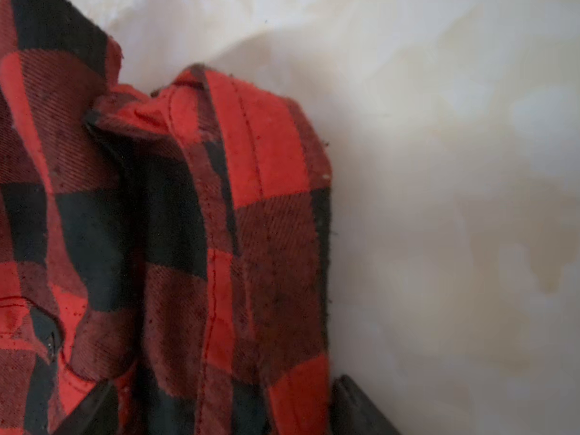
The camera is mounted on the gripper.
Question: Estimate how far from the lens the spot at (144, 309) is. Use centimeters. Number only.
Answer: 10.6

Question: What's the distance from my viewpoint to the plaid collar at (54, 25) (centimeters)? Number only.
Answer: 8.2

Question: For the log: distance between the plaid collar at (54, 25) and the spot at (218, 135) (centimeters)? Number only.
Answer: 6.0

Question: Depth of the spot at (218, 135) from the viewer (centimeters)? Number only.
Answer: 8.6

